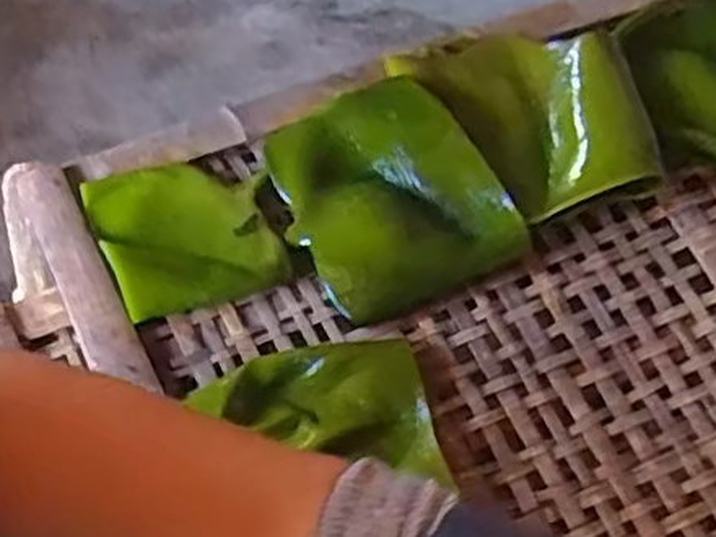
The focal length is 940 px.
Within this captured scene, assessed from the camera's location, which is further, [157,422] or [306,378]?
[306,378]

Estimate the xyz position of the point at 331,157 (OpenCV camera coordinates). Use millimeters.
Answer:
(-21, -74, 667)

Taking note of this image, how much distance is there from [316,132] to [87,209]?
16.9cm

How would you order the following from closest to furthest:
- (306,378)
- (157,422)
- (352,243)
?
1. (157,422)
2. (306,378)
3. (352,243)

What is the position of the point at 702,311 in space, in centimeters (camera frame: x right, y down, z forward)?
(22.7, 3.3, 67.0)

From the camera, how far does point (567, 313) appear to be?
658 mm

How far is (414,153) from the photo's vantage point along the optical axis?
0.67 metres

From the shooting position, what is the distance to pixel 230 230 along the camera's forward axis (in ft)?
2.09

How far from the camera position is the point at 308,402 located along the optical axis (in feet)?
1.93

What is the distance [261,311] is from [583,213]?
235 millimetres

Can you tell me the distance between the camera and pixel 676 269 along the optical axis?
68.1 cm

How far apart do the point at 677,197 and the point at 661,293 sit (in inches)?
3.09

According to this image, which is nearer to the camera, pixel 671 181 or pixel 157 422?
pixel 157 422

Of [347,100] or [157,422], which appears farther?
[347,100]

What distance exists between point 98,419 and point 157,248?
0.29 meters

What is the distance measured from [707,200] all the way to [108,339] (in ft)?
1.41

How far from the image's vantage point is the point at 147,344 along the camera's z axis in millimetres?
605

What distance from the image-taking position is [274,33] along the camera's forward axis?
87.79 inches

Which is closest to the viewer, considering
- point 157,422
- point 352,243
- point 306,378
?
point 157,422

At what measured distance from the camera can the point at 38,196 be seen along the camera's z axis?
64.4 centimetres

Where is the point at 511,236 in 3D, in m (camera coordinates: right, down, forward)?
(0.101, -0.019, 0.670)

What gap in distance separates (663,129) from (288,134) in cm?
27.0

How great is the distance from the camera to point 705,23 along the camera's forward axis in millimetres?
802
